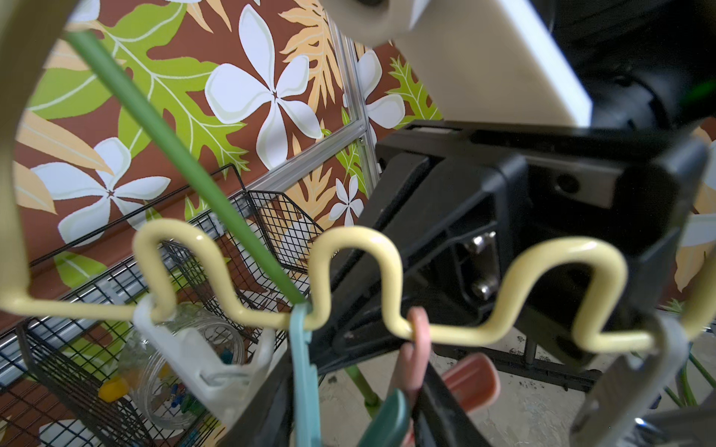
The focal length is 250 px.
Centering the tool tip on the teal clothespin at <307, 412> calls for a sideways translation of 0.014 metres to the left.
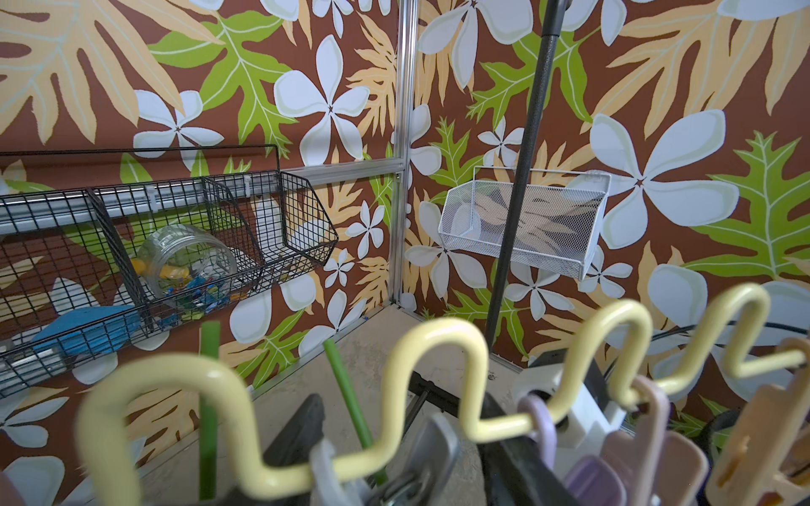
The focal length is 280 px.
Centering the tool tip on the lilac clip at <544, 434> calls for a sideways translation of 0.040 metres to the right.
